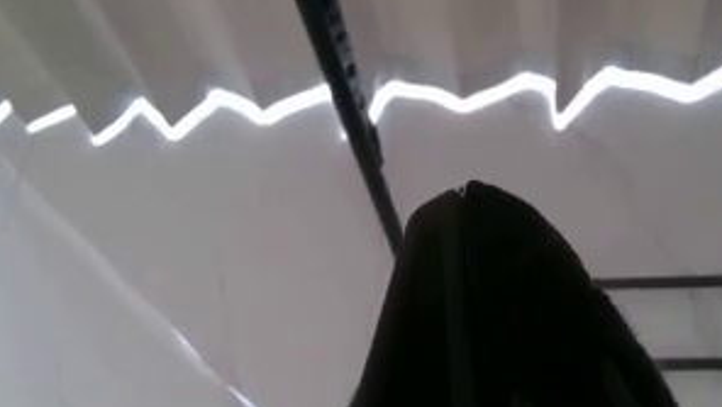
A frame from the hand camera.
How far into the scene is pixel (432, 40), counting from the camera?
143.8 centimetres
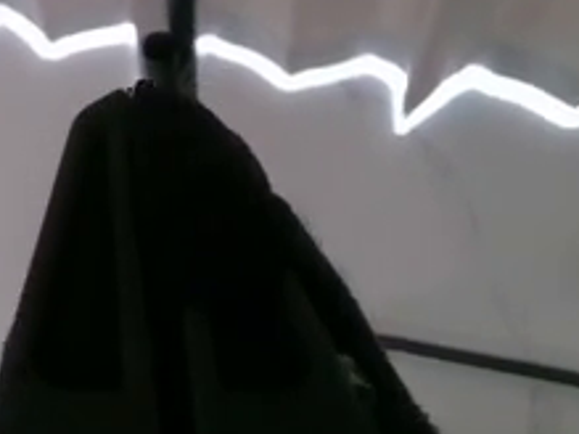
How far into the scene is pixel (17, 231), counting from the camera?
125.9 centimetres
